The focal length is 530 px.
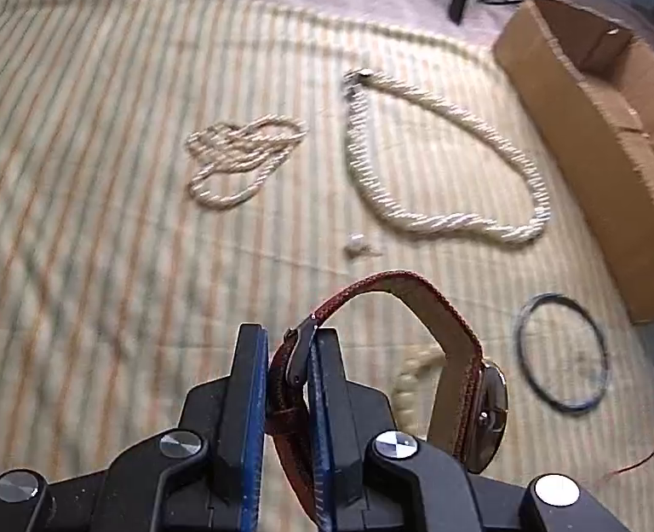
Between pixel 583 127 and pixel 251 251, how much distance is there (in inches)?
9.16

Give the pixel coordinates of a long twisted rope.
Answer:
[439,174]

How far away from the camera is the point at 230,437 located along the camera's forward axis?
8.1 cm

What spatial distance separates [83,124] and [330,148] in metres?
0.136

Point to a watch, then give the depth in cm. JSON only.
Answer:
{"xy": [456, 378], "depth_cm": 12.9}

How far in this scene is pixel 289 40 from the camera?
0.318 metres

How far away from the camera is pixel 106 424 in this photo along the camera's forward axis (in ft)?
0.610

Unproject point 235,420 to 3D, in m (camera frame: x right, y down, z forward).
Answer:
(-0.015, 0.026, 0.086)

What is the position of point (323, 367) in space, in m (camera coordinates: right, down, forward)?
(-0.001, 0.020, 0.104)

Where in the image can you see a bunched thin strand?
(241, 155)

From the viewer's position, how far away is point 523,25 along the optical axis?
1.146ft

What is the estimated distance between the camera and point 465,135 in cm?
33.7

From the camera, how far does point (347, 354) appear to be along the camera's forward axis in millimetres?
234

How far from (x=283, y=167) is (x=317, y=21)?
0.452 feet

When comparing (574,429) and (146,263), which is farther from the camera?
(574,429)

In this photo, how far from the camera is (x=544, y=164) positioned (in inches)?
13.61

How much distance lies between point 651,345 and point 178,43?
361mm

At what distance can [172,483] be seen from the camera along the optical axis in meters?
0.070

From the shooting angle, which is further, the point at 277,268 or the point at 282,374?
the point at 277,268

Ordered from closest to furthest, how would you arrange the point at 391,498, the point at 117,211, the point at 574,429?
1. the point at 391,498
2. the point at 117,211
3. the point at 574,429
